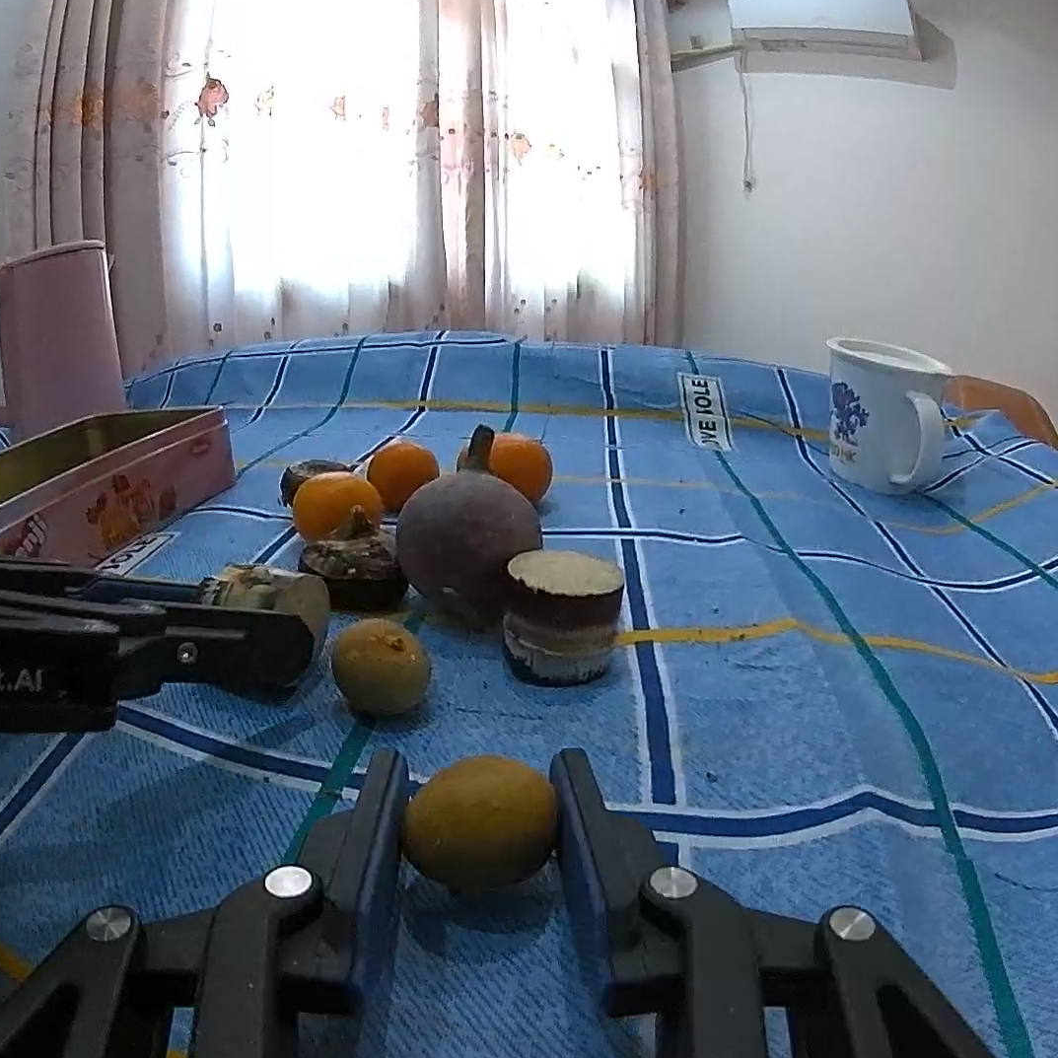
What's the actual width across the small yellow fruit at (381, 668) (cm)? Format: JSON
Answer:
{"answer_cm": 2.6}
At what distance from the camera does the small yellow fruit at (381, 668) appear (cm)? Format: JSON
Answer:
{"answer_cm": 15.1}
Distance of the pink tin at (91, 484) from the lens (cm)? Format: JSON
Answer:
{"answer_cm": 24.1}
